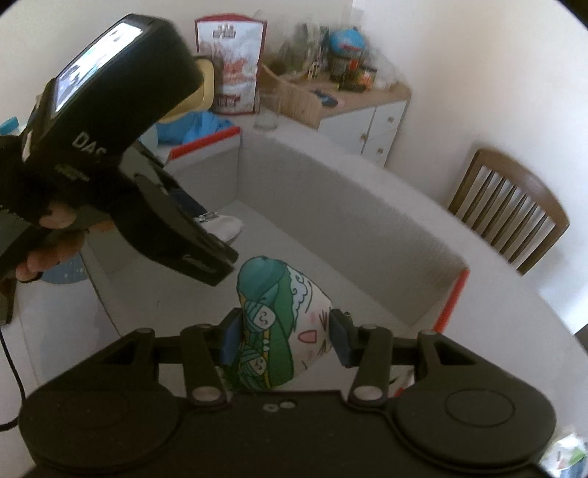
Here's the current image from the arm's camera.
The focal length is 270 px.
Question: Tell me the distance between the green cartoon pouch at [279, 331] and the spot at pixel [395, 358]. Reply in plain English.
Answer: My estimate is 0.053 m.

Question: Range to the spot at pixel [395, 358]? Reply in plain English.
Answer: Estimated at 0.085 m.

Question: Which one is less deep in the scene, the green cartoon pouch at [279, 331] or the spot at pixel [436, 373]? Reply in plain English.
Answer: That's the spot at pixel [436, 373].

Question: Is the spot at pixel [380, 159] set back farther from the camera than the spot at pixel [90, 132]? Reply YES or NO.
Answer: YES.

Question: Which is the more distant of the spot at pixel [275, 298] and the spot at pixel [211, 240]? Reply in plain English.
Answer: That would be the spot at pixel [211, 240].

